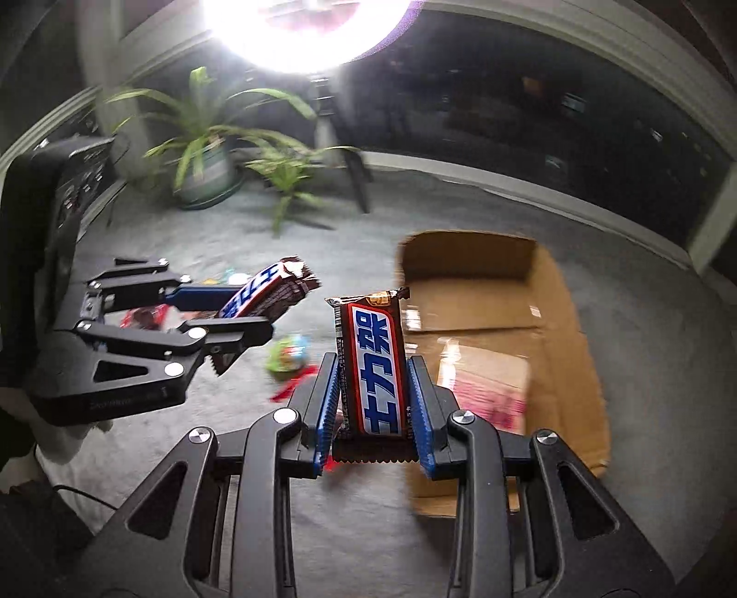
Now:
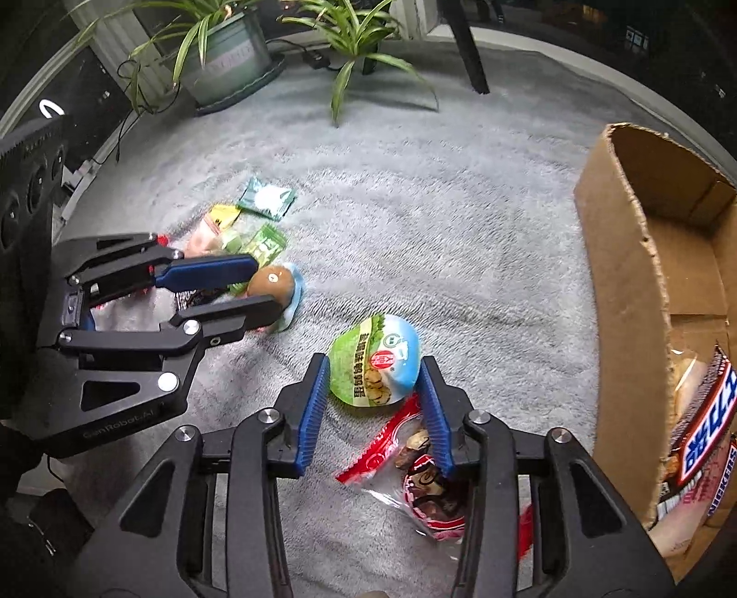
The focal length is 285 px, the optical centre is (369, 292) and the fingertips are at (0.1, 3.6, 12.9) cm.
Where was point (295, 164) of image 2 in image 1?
[253, 262]
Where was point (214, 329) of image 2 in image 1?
[215, 339]
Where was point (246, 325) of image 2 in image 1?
[243, 340]
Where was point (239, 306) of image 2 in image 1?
[238, 322]
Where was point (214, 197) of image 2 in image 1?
[204, 275]
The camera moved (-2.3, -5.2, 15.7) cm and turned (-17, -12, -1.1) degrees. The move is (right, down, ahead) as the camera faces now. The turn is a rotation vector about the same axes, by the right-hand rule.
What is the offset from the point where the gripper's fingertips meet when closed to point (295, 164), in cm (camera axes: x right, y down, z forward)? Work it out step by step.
Match in image 1: (253, 262)
Lens distortion: too large to triangulate
Estimated depth ≈ 18.7 cm
Right of the camera ≈ -5.3 cm
Down from the camera ≈ -9.4 cm
Offset = (right, down, depth) - fingertips = (-5.3, -9.4, 18.7) - (0.1, 3.6, 12.9) = (-5.4, -13.0, 5.8) cm
Between the fingers? no
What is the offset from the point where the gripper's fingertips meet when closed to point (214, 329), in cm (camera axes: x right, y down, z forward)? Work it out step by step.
Match in image 1: (215, 339)
Lens distortion: too large to triangulate
Estimated depth ≈ 11.1 cm
Right of the camera ≈ -6.8 cm
Down from the camera ≈ 1.6 cm
Offset = (right, down, depth) - fingertips = (-6.8, 1.6, 11.1) - (0.1, 3.6, 12.9) = (-6.9, -2.0, -1.8) cm
Between the fingers? no
